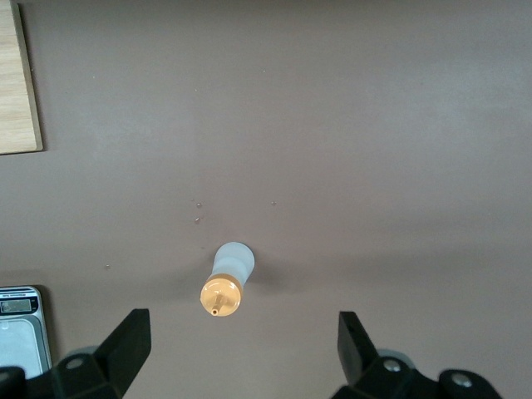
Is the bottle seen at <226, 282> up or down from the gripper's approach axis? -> down
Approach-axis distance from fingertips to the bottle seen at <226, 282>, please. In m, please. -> roughly 0.244 metres
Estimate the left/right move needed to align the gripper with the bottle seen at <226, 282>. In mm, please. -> 40 millimetres to the left
